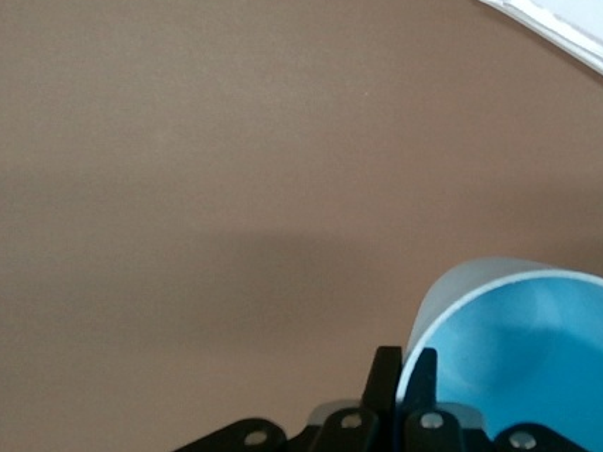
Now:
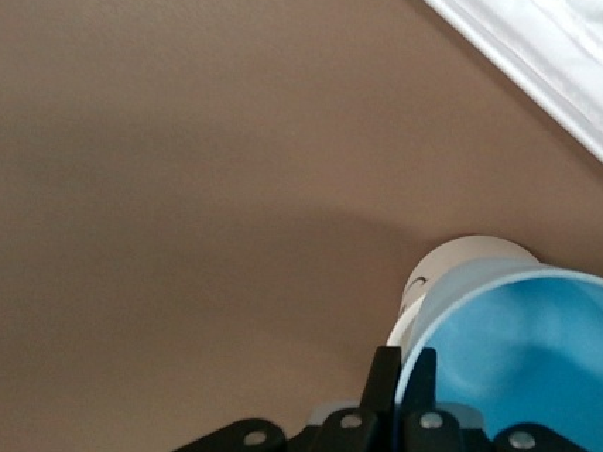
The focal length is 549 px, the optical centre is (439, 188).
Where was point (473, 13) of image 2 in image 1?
out of view
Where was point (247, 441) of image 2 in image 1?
on the gripper
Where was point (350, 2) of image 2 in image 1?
out of view
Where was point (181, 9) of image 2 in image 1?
[561, 214]
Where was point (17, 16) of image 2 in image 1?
[427, 244]
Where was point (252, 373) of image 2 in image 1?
out of view
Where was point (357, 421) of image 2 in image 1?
on the gripper
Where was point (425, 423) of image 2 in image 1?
on the gripper
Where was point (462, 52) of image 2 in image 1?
out of view
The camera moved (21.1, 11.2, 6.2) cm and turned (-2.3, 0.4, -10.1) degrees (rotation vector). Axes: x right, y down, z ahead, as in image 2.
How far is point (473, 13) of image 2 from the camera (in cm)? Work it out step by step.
In image 1: out of view, so can't triangulate
Depth ≈ 28.8 cm
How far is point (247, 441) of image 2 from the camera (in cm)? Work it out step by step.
In image 1: it moves with the camera, so can't triangulate
Depth ≈ 10.8 cm
